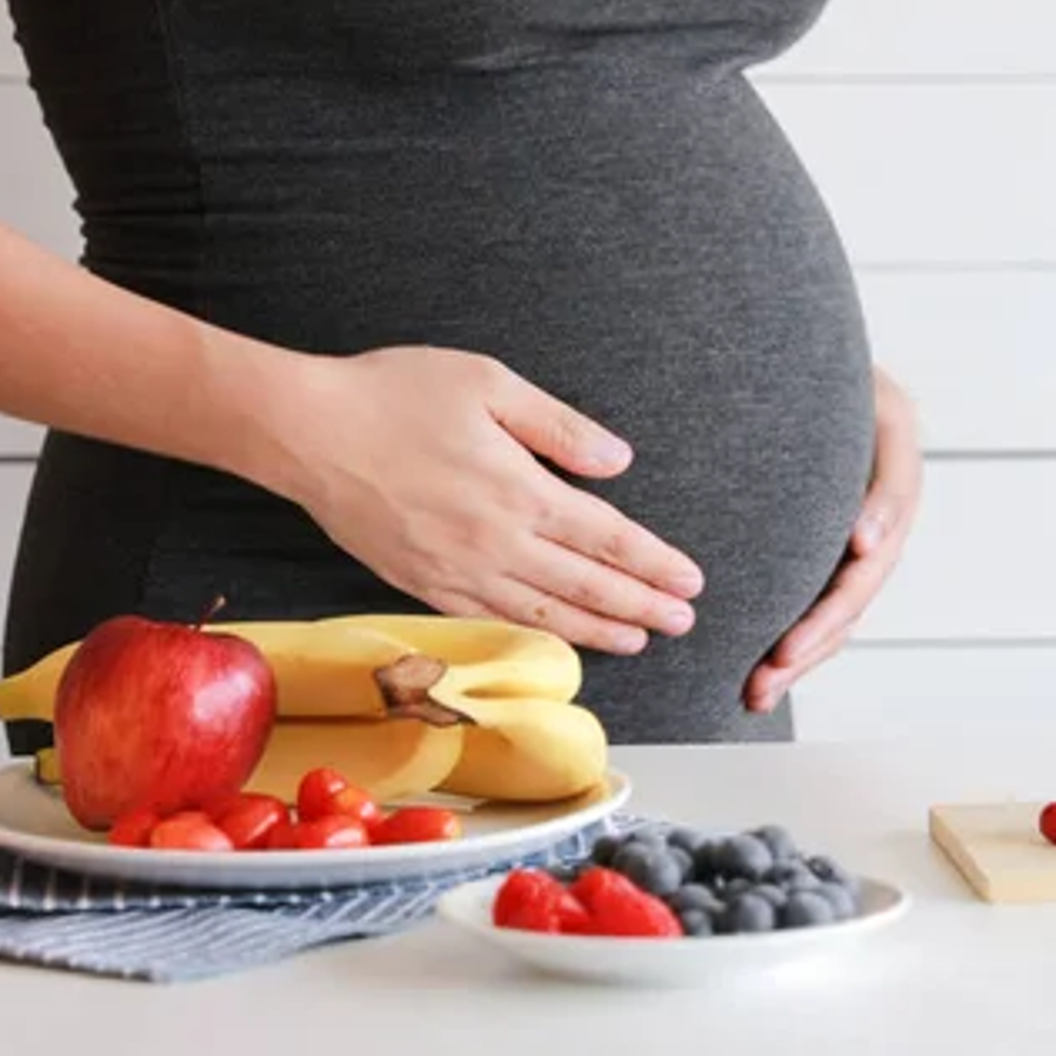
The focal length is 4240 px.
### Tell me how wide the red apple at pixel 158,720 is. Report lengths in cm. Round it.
8

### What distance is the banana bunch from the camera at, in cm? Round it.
153

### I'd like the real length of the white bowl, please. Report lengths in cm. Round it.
15

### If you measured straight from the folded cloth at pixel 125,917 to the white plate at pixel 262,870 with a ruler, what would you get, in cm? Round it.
5

